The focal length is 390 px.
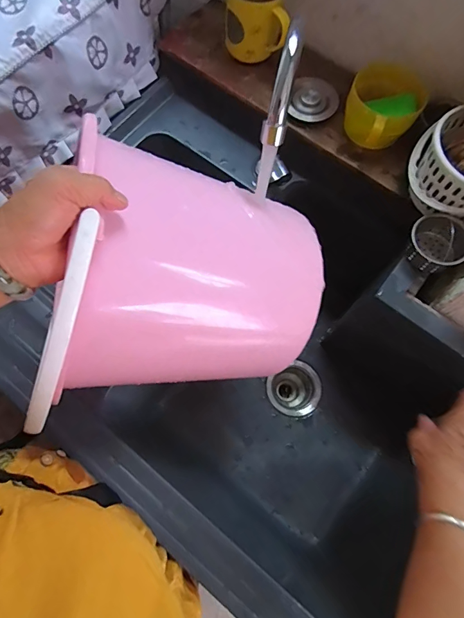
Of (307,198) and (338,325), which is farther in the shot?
(338,325)

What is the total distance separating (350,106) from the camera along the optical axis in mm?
554

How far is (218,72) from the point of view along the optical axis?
631mm

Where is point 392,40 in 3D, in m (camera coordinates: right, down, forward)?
(0.214, -0.359, 0.534)

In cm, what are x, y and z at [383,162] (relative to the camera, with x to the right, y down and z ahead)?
(21.7, -21.1, 57.6)

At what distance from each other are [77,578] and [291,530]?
545 mm

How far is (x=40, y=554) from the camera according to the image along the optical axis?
23.3 cm

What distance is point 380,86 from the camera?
0.563 m

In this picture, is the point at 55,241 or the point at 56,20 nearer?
the point at 55,241

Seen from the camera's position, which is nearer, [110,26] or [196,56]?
[110,26]

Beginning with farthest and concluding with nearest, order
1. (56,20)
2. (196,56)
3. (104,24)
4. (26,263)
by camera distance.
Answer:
1. (196,56)
2. (104,24)
3. (56,20)
4. (26,263)

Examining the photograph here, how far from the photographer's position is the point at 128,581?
243 millimetres

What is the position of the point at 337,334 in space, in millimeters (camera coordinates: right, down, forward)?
(204, 50, 781)

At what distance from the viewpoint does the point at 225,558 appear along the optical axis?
472mm

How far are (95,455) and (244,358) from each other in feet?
0.769

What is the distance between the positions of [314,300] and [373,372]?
37.8 cm

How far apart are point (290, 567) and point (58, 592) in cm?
55.0

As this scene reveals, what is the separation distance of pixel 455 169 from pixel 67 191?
0.438 metres

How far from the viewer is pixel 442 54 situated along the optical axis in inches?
20.07

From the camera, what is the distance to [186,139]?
25.92 inches

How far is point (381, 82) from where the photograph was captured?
22.11 inches

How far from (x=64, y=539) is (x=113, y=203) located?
9.38 inches

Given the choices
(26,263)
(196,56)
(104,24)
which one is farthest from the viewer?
(196,56)
